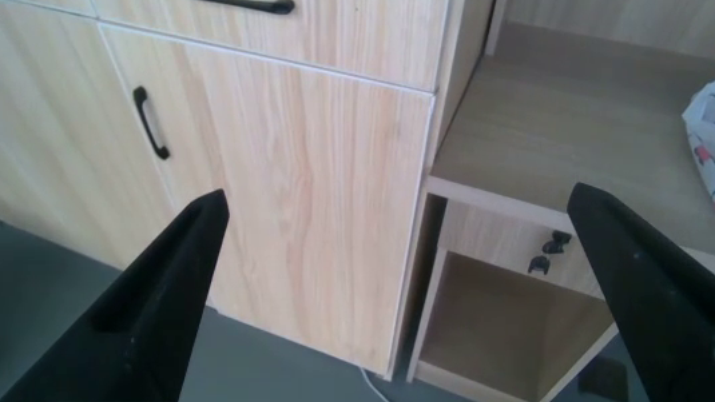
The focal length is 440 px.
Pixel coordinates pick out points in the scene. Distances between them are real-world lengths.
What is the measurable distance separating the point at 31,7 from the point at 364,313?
2.216 ft

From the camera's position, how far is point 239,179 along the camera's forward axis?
664 mm

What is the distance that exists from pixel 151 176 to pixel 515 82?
61.5 cm

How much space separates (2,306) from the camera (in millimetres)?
1143

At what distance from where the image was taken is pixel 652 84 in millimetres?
668

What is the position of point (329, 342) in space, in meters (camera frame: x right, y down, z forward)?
(-0.062, 0.310, 0.941)

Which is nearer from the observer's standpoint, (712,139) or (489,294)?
(712,139)

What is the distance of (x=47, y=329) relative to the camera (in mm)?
1104

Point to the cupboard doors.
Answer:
(289, 172)

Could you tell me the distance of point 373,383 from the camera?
3.334 feet

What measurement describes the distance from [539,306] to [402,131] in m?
0.709

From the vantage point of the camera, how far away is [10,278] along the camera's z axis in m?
1.196

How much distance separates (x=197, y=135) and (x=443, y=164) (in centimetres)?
35.1

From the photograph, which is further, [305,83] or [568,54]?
[568,54]

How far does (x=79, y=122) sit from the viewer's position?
0.734 metres

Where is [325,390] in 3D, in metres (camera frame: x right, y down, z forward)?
(-0.076, 0.445, 1.006)

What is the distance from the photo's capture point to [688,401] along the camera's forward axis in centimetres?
8.0
